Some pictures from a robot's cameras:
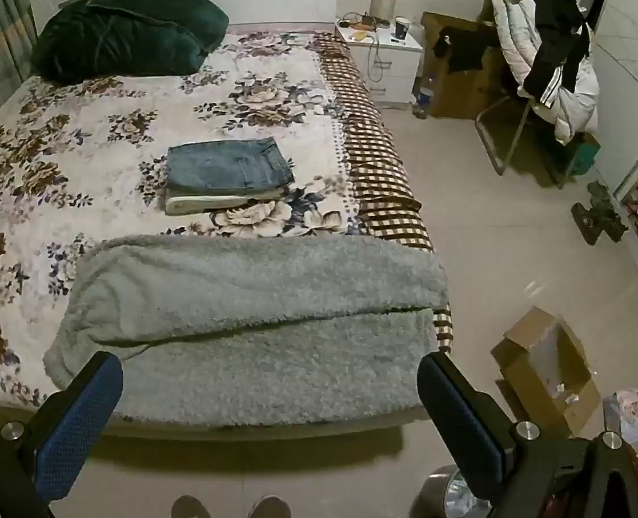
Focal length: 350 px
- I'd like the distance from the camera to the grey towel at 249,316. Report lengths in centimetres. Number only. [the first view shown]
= 70
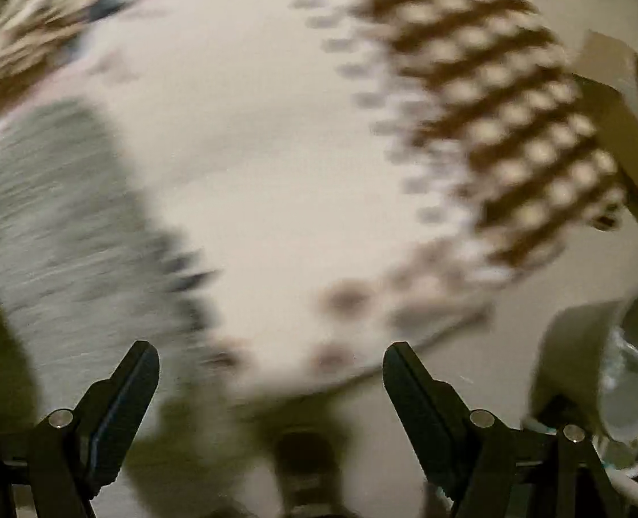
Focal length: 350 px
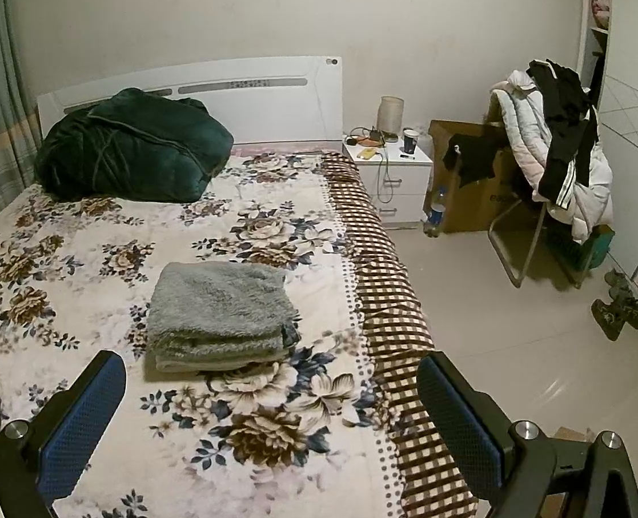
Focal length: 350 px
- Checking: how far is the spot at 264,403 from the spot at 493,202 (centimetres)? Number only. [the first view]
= 168
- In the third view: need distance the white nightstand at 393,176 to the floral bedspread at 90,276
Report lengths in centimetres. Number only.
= 160
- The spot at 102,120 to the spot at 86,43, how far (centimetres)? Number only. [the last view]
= 65
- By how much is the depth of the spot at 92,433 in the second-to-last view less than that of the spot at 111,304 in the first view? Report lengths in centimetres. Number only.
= 61
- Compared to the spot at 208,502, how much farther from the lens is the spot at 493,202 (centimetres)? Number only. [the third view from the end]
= 93
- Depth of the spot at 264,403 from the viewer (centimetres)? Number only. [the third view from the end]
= 65
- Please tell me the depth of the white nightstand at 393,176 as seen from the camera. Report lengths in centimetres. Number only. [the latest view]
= 195
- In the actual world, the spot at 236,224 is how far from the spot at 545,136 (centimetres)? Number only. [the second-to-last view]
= 20
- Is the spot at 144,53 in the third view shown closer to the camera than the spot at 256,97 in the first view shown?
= no
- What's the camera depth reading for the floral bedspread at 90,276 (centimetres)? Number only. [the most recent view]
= 96
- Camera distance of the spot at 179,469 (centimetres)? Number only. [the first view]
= 91
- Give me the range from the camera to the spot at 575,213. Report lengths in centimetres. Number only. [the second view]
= 18
